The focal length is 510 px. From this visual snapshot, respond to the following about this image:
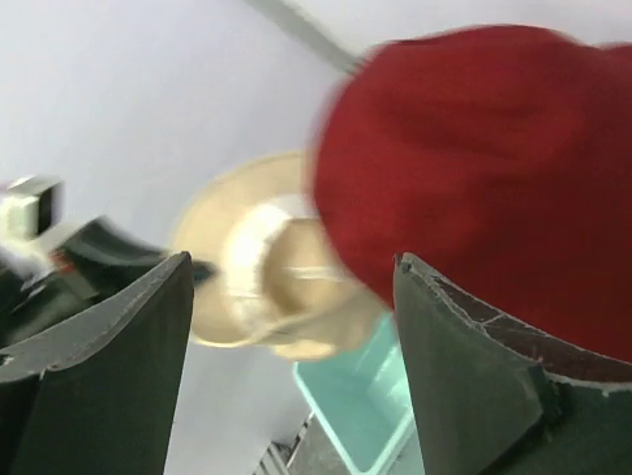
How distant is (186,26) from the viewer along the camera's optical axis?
84.3 cm

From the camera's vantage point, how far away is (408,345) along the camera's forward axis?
0.132 meters

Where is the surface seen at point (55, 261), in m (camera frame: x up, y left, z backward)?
(-0.020, 0.217, -0.415)

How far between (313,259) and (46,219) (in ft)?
0.769

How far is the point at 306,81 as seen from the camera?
94.5 cm

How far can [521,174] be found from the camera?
0.203m

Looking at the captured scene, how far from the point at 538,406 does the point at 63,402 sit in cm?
6.0

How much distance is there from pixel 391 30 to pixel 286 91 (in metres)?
0.250

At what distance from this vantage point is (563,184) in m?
0.205

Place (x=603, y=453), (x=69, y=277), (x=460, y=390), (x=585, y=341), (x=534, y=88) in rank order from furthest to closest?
(x=69, y=277) → (x=585, y=341) → (x=534, y=88) → (x=460, y=390) → (x=603, y=453)

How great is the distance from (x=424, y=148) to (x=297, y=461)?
886mm

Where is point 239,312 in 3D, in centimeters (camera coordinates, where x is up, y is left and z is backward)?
(-6.3, 6.6, -43.7)

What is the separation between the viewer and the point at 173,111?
86.2 cm

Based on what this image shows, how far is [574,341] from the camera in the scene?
23.6 centimetres

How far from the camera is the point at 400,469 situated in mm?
609

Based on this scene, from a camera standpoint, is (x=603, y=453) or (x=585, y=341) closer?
(x=603, y=453)

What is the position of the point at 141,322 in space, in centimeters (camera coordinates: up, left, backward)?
(-1.7, 3.4, -9.9)

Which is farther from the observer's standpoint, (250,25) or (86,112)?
(250,25)

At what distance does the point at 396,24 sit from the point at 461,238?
0.599 metres

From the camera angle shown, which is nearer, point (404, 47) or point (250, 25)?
point (404, 47)

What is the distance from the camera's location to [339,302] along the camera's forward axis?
0.445m

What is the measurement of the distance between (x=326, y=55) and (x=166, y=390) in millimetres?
896

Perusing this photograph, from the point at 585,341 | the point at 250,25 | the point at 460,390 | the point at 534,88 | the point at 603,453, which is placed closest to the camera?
the point at 603,453
